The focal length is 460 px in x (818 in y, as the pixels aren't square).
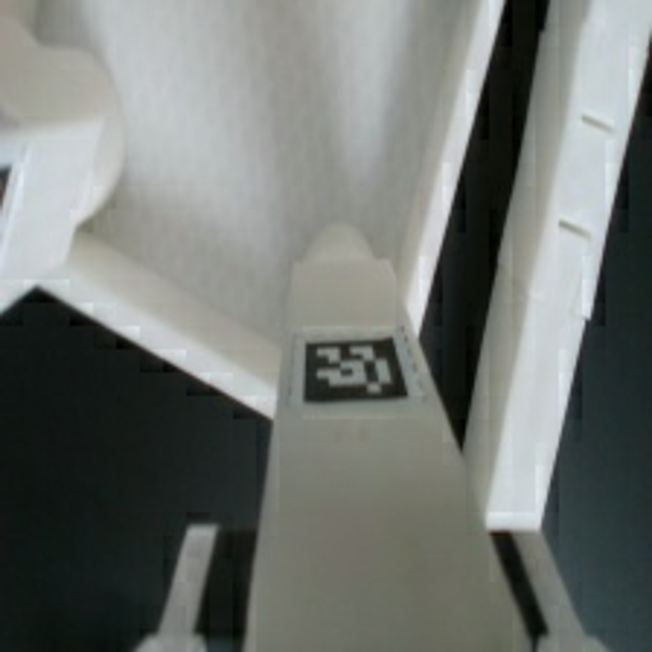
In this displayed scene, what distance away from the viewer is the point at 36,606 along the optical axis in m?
0.206

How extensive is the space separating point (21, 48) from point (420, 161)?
4.93 inches

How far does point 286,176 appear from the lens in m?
0.172

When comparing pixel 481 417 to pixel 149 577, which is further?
pixel 149 577

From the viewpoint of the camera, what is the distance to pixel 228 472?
0.195 meters

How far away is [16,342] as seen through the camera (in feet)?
0.608

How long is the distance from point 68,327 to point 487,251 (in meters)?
0.167

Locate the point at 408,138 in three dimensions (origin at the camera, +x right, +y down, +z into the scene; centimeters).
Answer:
(2.9, -3.8, 16.9)

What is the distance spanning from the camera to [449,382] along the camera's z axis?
18.9cm

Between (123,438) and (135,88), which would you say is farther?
(123,438)

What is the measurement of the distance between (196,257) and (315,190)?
48 mm

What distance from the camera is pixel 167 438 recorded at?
19.2cm

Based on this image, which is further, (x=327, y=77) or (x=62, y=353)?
(x=62, y=353)

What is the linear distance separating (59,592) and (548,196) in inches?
8.58

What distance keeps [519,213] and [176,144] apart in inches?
4.94

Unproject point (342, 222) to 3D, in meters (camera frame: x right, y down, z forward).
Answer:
(0.004, -0.021, 0.174)

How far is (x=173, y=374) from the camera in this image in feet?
0.616

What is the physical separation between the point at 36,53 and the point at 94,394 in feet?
0.286

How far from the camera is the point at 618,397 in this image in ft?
0.621

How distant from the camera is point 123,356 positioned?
186 millimetres

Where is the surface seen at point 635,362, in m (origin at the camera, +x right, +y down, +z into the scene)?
(0.124, 0.010, 0.187)
